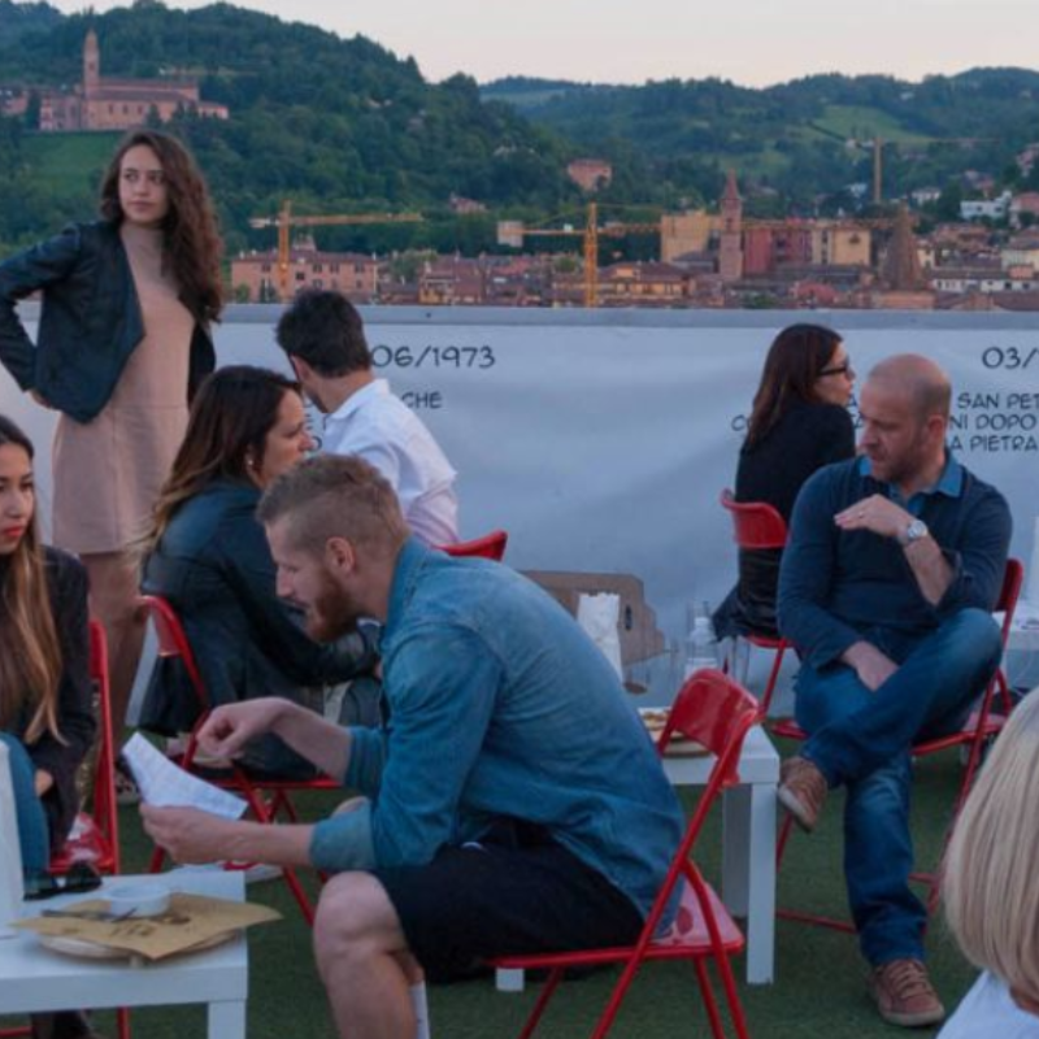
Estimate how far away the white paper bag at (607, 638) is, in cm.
512.1
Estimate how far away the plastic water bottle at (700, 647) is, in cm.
532.4
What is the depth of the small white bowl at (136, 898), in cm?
333.8
